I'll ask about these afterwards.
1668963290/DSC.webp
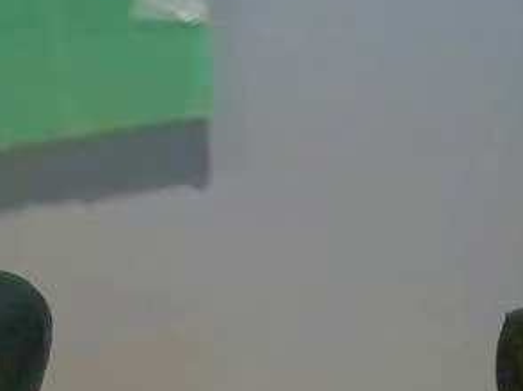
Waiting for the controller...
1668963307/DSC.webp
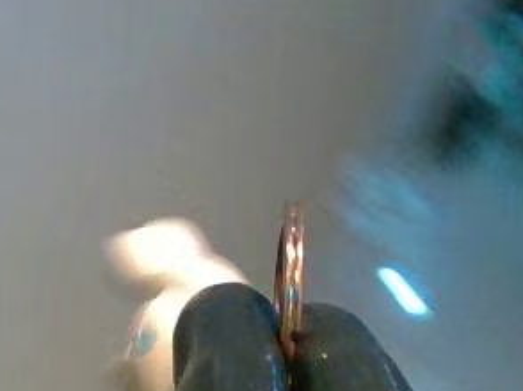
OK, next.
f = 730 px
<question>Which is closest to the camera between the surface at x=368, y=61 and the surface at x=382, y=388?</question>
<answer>surface at x=382, y=388</answer>
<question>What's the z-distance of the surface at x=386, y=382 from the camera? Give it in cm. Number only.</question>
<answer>7.1</answer>
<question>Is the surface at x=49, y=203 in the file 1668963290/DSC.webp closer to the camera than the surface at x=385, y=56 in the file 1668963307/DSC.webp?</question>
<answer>yep</answer>
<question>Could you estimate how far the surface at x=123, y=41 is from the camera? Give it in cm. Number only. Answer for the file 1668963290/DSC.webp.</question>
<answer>36.2</answer>
